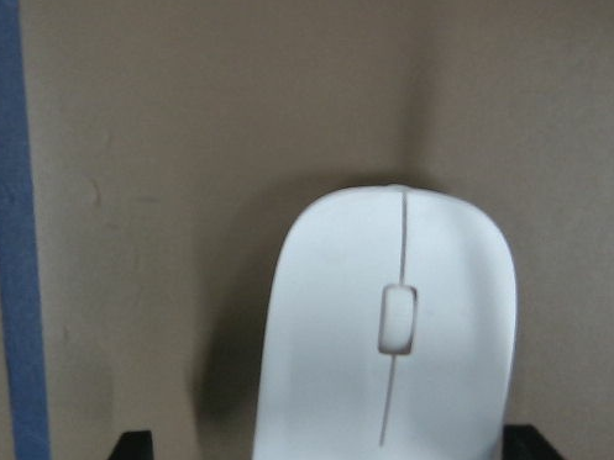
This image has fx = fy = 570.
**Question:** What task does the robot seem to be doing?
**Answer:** Reaching for a computer mouse

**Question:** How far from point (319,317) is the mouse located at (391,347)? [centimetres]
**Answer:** From the mouse located at (391,347) to point (319,317) it is 1.7 centimeters.

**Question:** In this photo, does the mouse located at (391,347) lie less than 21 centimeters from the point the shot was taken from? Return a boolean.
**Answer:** True

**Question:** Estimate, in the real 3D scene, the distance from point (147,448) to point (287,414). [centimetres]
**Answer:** Straight-line distance, point (147,448) to point (287,414): 3.7 centimeters.

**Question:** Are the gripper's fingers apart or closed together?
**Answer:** Apart

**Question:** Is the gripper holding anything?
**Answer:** It doesn't seem to be holding anything, as the white mouse looks to be just resting on the surface.

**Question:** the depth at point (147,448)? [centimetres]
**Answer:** Point (147,448) appears at a camera distance of 13.7 centimeters.

